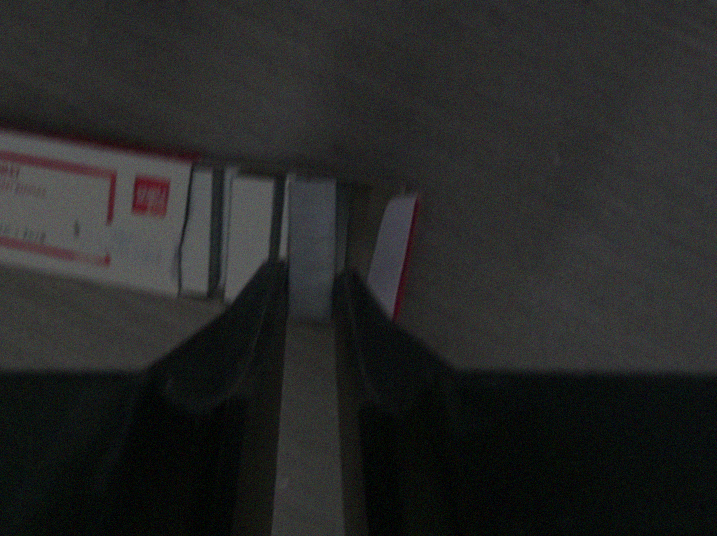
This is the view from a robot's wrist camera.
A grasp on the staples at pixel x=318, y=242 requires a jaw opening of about 1.2 centimeters.
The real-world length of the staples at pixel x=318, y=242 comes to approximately 3.6 centimeters.
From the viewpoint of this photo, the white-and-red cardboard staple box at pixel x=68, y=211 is 16.0 centimeters away.
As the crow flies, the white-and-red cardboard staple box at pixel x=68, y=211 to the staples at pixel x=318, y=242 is 7.1 centimeters.
